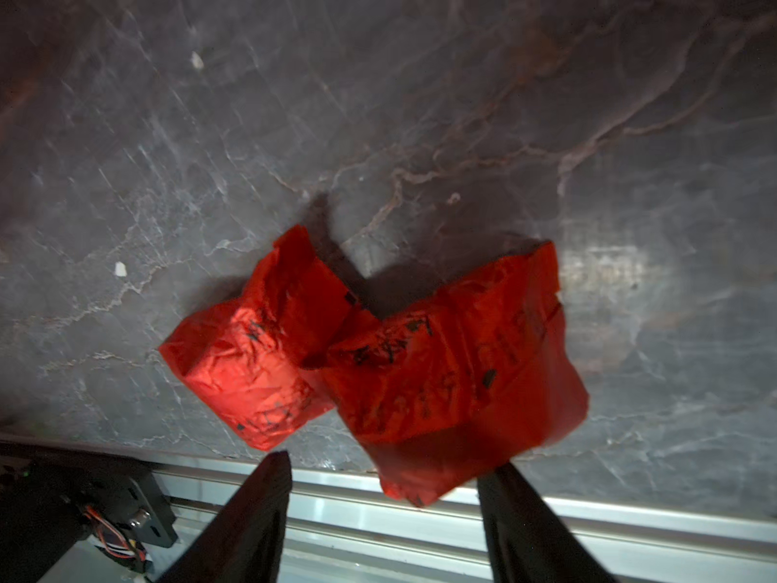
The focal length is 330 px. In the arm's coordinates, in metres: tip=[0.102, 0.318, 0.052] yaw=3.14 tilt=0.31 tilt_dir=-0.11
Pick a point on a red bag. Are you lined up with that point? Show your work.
Red bag: at (235, 351)
Going straight down, the gripper lands at: (382, 474)
Error right in the image ≈ -0.051 m
Error up in the image ≈ 0.025 m
Image right, in the arm's axes = (cos(yaw), sin(yaw)) = (cos(3.14), sin(3.14)) = (-1.000, 0.002)
Image up, in the arm's axes = (-sin(yaw), cos(yaw)) = (-0.002, -1.000)
Move = error right × image right + error up × image up = -0.051 × (-1.000, 0.002) + 0.025 × (-0.002, -1.000) = (0.051, -0.025) m
New position = tip + move = (0.102, 0.318) + (0.051, -0.025) = (0.153, 0.293) m
Length of the move = √(0.051² + (-0.025)²) = 0.057 m
Lined up (within 0.02 m)? 0.057 ≥ 0.02, so no
